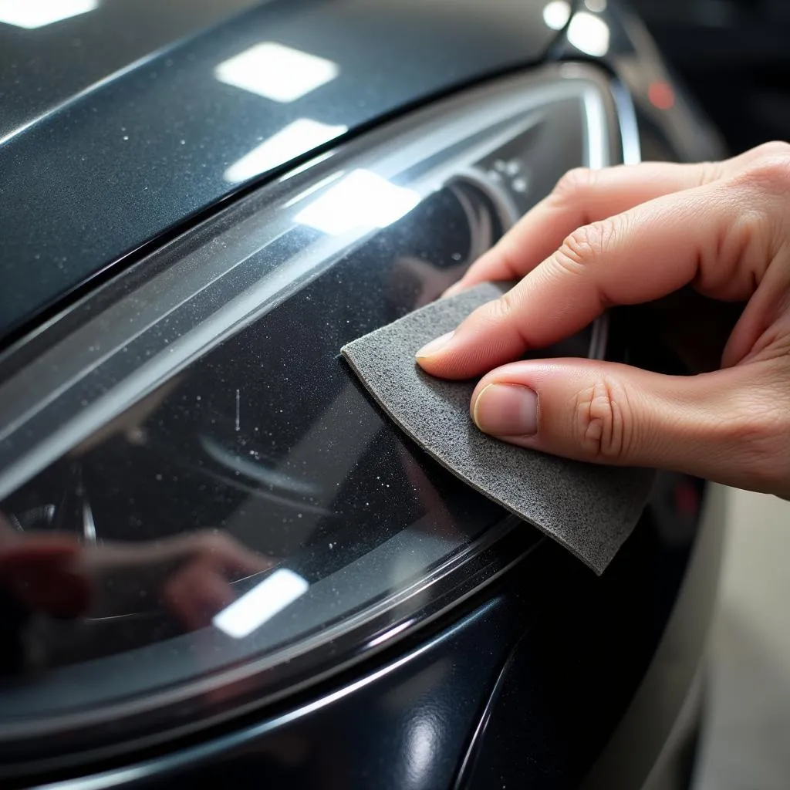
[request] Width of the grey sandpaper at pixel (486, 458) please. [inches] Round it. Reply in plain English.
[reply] Roughly 2 in.
